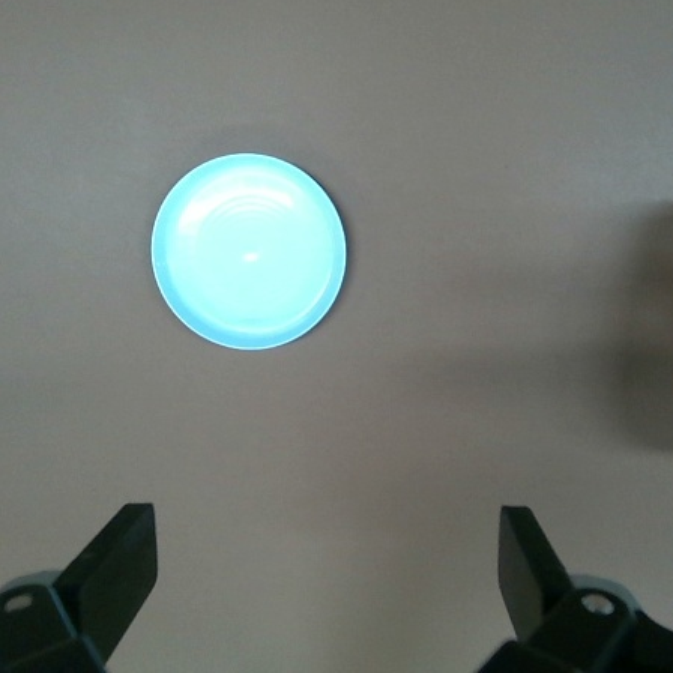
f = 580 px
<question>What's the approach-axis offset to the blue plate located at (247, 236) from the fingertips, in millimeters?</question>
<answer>411 mm</answer>
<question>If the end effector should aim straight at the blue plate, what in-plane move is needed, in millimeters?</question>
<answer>left by 104 mm, up by 106 mm</answer>
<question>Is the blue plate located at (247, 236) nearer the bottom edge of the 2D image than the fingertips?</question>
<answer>no</answer>
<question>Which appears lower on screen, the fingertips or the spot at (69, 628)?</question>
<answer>the spot at (69, 628)</answer>
